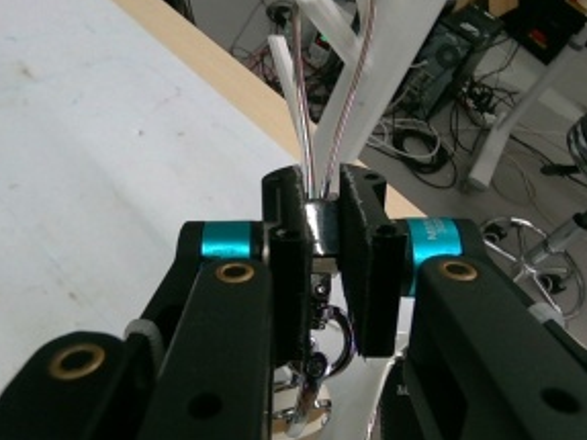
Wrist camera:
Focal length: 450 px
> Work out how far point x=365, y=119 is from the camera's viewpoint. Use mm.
Estimated at 162 mm.
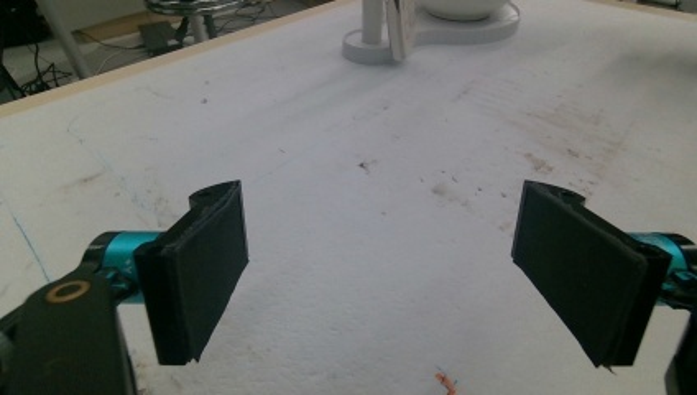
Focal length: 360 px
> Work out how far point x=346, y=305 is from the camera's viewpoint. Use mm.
Estimated at 165 mm.
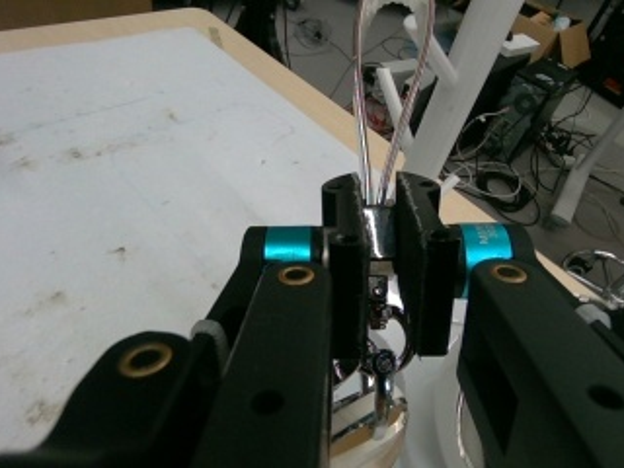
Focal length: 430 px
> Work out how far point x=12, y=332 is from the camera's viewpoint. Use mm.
Estimated at 269 mm.
